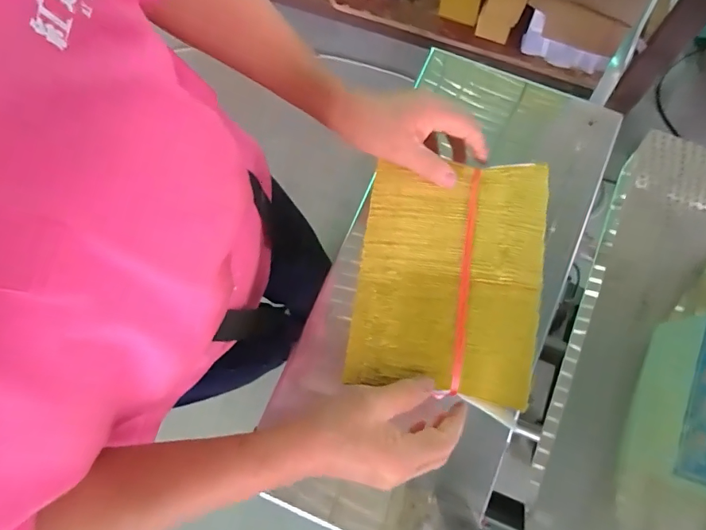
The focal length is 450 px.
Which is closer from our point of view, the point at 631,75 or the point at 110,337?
the point at 110,337

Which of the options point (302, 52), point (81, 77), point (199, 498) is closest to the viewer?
point (81, 77)

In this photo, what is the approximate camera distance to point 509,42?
1004mm

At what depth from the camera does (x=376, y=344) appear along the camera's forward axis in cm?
38.8

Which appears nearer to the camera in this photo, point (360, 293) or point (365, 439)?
point (365, 439)

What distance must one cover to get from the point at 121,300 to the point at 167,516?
193mm

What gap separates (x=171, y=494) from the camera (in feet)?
1.090

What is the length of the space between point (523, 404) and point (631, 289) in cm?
81.8

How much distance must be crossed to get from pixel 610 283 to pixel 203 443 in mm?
1005

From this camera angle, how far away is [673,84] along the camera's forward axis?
1446 mm

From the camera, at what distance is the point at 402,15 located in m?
1.059

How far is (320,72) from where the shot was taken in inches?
14.88

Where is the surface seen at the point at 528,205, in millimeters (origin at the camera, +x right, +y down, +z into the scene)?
(161, -54, 395)

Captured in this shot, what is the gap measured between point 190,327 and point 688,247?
103.1 cm

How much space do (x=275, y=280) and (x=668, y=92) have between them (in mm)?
1604

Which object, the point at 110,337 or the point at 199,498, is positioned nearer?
the point at 110,337

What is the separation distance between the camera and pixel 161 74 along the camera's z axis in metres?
0.240

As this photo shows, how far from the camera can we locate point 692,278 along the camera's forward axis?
914 mm

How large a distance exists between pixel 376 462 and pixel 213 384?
0.331m

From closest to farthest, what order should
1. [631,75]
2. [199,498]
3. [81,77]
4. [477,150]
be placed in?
[81,77]
[199,498]
[477,150]
[631,75]

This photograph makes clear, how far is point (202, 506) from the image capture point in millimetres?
338

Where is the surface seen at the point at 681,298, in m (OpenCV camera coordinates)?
(0.728, 0.075, 0.932)

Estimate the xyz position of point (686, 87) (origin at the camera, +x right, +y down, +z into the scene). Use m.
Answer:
(1.126, -0.599, 1.418)
